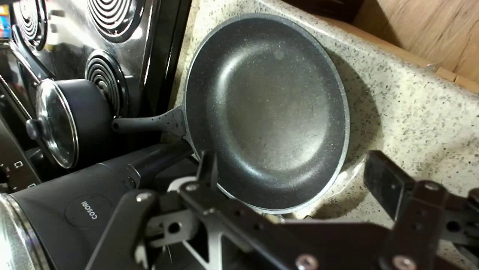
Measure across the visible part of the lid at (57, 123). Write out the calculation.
Actual span ≈ 18.5 cm
Edge pixels: (47, 79), (67, 168)
Apparent span = √((67 - 47)² + (168 - 79)²) = 91 px
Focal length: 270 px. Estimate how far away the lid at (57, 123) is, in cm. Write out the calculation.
Depth = focal length × actual span / apparent span = 270 × 18.5 / 91 = 54.9 cm
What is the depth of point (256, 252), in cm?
7.7
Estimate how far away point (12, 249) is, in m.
0.345
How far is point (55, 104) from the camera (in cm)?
55.0
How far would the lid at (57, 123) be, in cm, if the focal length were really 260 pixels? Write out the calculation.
Depth = focal length × actual span / apparent span = 260 × 18.5 / 91 = 52.9 cm
